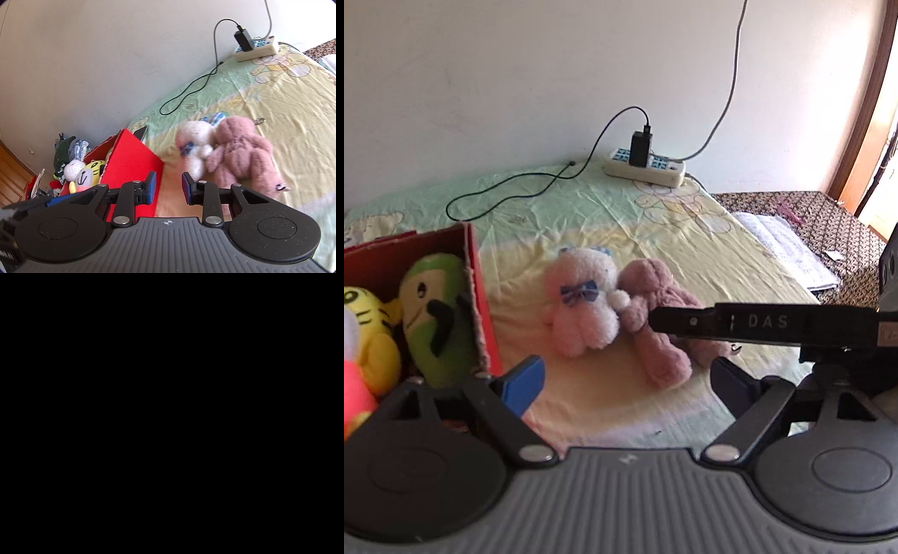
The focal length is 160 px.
Query: Looking at this photo, what's the depth of the white rabbit plush @ x=73, y=169?
[a] 1056 millimeters
[b] 371 millimeters
[c] 526 millimeters
[d] 745 millimeters
Result: b
Query: Could you work out the distance between the box @ x=134, y=158 and the white rabbit plush @ x=73, y=169?
[a] 219 millimeters
[b] 122 millimeters
Result: a
Query: What's the as-the-crow-flies distance from the point at x=76, y=111 to the point at x=223, y=191?
[a] 1940 millimeters
[b] 951 millimeters
Result: b
Query: I'm trying to tell which is farther from the camera, the box @ x=134, y=158 or the point at x=244, y=159.
[a] the point at x=244, y=159
[b] the box @ x=134, y=158
Result: b
Query: what depth is the point at x=162, y=171 at
[a] 175 millimeters
[b] 354 millimeters
[c] 87 millimeters
[d] 43 millimeters
Result: b
